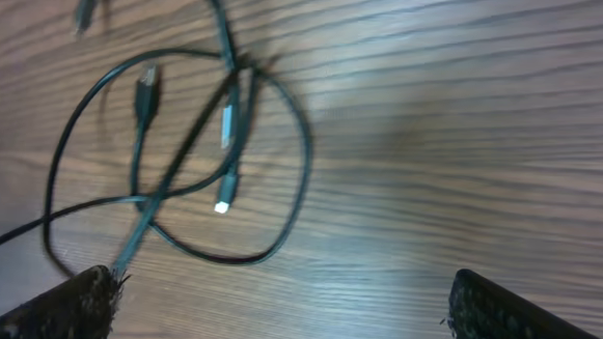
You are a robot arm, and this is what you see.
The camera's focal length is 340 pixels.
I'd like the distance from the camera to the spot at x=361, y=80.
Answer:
198 mm
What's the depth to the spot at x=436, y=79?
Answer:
188 mm
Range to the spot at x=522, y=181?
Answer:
190 mm
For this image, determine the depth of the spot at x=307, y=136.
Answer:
215 mm
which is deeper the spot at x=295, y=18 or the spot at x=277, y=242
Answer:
the spot at x=277, y=242
